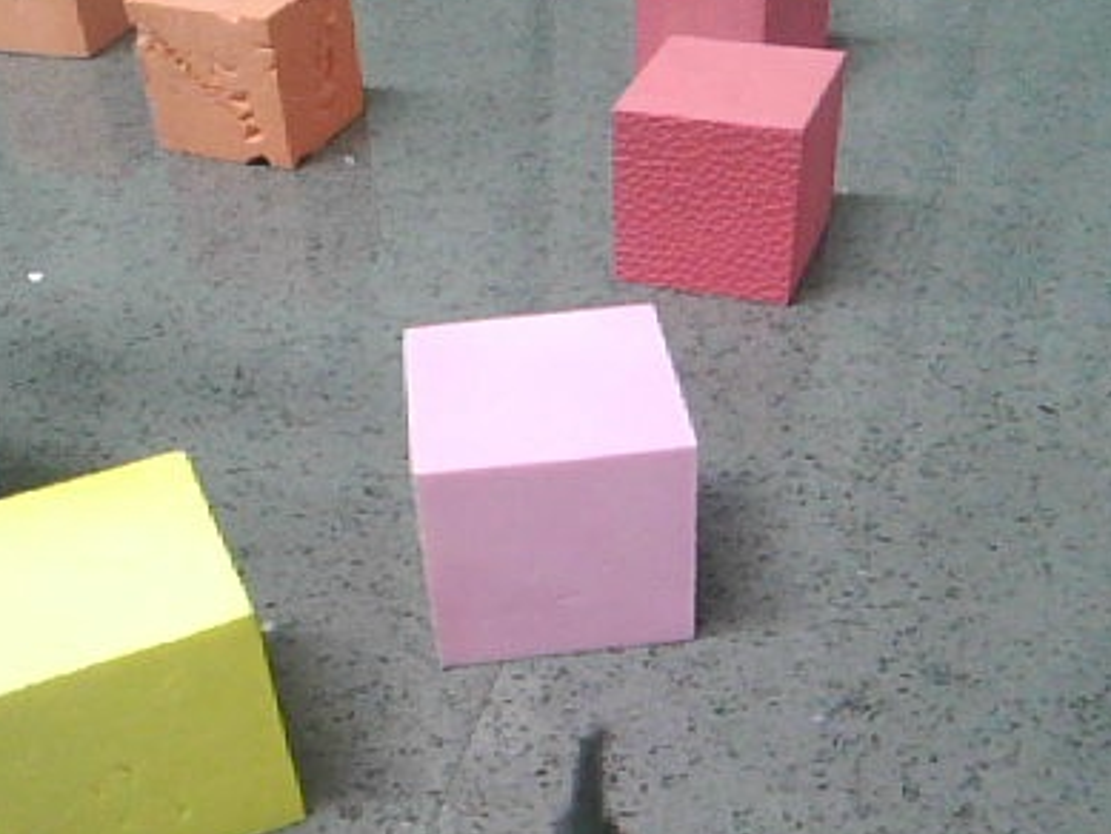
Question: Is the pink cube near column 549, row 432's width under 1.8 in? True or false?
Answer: false

